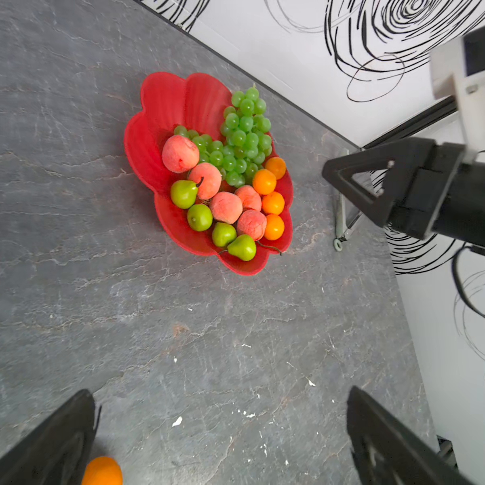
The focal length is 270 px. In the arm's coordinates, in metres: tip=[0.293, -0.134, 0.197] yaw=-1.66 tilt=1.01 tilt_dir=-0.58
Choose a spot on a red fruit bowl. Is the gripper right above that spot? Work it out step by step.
Red fruit bowl: at (172, 100)
Where the gripper would land: (91, 376)
Gap right in the picture: about 0.037 m
Gap up in the picture: about 0.291 m
Picture right, in the arm's axes = (cos(yaw), sin(yaw)) = (cos(-1.66), sin(-1.66)) = (-0.089, -0.996)
Picture up, in the arm's axes = (-sin(yaw), cos(yaw)) = (0.996, -0.089)
Move = gap right * picture right + gap up * picture up = 0.037 * (-0.089, -0.996) + 0.291 * (0.996, -0.089) = (0.287, -0.063) m
Target = tip + move = (0.293, -0.134) + (0.287, -0.063) = (0.580, -0.197) m
Length of the move = sqrt(0.287^2 + (-0.063)^2) = 0.294 m
Lined up (within 0.02 m)? 0.294 >= 0.02, so no
